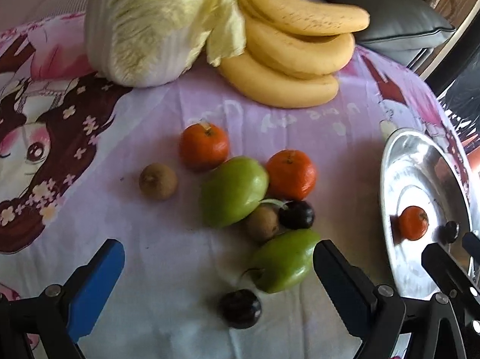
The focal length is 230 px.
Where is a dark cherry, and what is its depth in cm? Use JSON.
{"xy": [240, 308], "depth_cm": 12.8}
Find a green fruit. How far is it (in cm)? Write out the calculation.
Pixel: (234, 188)
Edges: (202, 216), (262, 166)
Apparent size = √((262 − 202)² + (216 − 166)²) = 78 px
Physical size ≈ 5.3 cm
Distance = focal length × physical size ÷ apparent size = 230 × 5.3 ÷ 78 = 15.6 cm
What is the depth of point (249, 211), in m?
0.153
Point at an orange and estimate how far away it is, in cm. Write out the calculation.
Pixel: (293, 174)
Edges: (291, 149), (291, 199)
Apparent size = 199 − 149 = 50 px
Physical size ≈ 3.7 cm
Distance = focal length × physical size ÷ apparent size = 230 × 3.7 ÷ 50 = 17.0 cm
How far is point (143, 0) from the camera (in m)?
0.108
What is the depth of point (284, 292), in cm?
15.1
